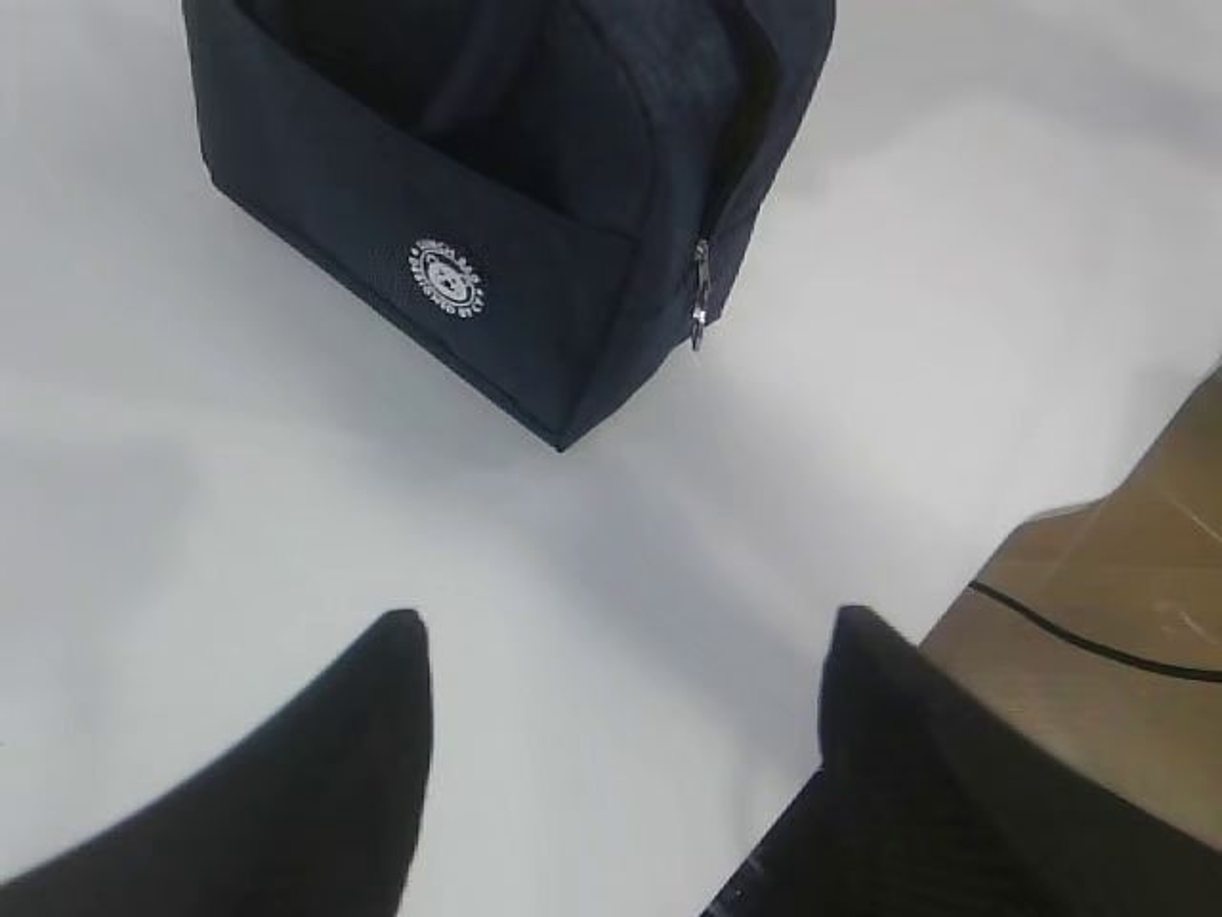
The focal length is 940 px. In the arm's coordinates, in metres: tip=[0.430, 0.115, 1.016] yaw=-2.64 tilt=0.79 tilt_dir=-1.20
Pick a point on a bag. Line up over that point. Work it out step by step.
Bag: pixel (531, 176)
Where the gripper would land: (528, 786)
Offset right in the picture ≈ -0.013 m
Offset up in the picture ≈ 0.175 m
Picture right, in the arm's axes = (cos(yaw), sin(yaw)) = (cos(-2.64), sin(-2.64)) = (-0.877, -0.481)
Picture up, in the arm's axes = (-sin(yaw), cos(yaw)) = (0.481, -0.877)
Move = offset right × picture right + offset up × picture up = -0.013 × (-0.877, -0.481) + 0.175 × (0.481, -0.877) = (0.096, -0.147) m
Target = tip + move = (0.430, 0.115) + (0.096, -0.147) = (0.526, -0.032) m
Distance to move = √(0.096² + (-0.147)²) = 0.176 m
Lined up before moving (within 0.02 m)? 0.176 ≥ 0.02, so no
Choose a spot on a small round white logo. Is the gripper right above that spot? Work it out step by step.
Small round white logo: pixel (447, 277)
Where the gripper would land: (528, 786)
Offset right in the picture ≈ -0.042 m
Offset up in the picture ≈ 0.175 m
Picture right, in the arm's axes = (cos(yaw), sin(yaw)) = (cos(-2.64), sin(-2.64)) = (-0.877, -0.481)
Picture up, in the arm's axes = (-sin(yaw), cos(yaw)) = (0.481, -0.877)
Move = offset right × picture right + offset up × picture up = -0.042 × (-0.877, -0.481) + 0.175 × (0.481, -0.877) = (0.121, -0.133) m
Target = tip + move = (0.430, 0.115) + (0.121, -0.133) = (0.551, -0.018) m
Distance to move = √(0.121² + (-0.133)²) = 0.180 m
Lined up (within 0.02 m)? 0.180 ≥ 0.02, so no
